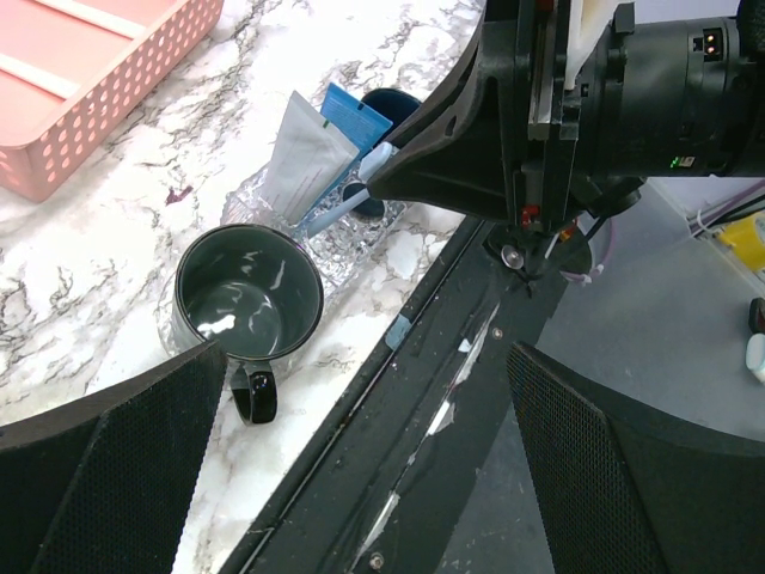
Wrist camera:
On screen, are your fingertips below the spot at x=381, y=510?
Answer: No
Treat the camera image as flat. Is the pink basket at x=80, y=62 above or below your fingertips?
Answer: Above
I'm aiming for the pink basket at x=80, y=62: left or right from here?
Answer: Left
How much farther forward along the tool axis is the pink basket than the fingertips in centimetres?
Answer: About 30.9 centimetres
